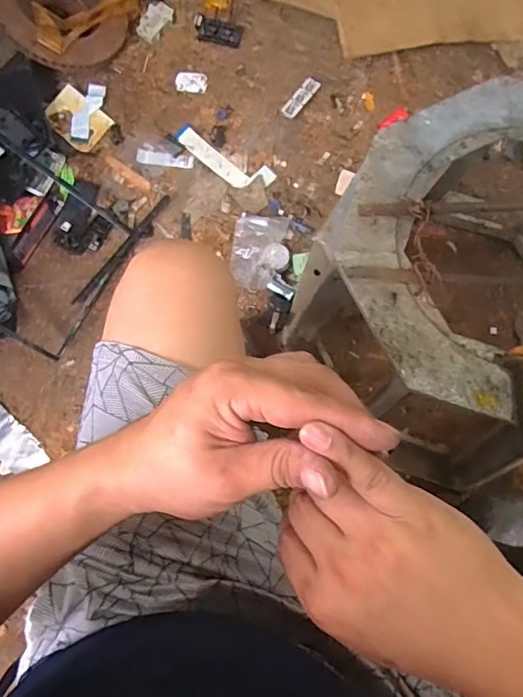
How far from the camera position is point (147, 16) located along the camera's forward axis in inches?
41.07

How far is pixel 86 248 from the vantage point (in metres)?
0.944

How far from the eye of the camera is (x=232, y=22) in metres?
1.051

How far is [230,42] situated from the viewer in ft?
3.442

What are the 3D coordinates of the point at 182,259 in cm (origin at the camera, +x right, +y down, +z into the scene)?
(-6.5, -7.3, 42.7)

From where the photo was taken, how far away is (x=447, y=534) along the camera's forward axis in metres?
0.227

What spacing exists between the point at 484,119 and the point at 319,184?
16.40 inches

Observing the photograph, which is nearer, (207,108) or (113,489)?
(113,489)

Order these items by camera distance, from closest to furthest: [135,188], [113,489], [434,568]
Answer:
[434,568]
[113,489]
[135,188]

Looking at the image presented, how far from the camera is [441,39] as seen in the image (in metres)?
1.025

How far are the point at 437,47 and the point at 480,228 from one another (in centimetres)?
39.7

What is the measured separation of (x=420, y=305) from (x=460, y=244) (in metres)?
0.459

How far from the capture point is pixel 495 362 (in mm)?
539

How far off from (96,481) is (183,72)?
0.994 m

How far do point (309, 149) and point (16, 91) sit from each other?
1.791 ft

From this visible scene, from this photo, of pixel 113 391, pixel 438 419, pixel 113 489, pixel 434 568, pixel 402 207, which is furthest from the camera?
pixel 438 419

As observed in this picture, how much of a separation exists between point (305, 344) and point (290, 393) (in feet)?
2.169

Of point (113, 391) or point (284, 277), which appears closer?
point (113, 391)

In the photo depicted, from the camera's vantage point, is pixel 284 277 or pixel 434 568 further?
pixel 284 277

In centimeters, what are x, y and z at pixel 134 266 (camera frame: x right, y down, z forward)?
(-10.7, -7.0, 43.7)

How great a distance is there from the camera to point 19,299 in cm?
91.9

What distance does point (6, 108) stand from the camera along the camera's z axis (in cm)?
90.7

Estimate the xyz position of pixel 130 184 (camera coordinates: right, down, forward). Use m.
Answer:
(-0.248, -0.310, 0.981)
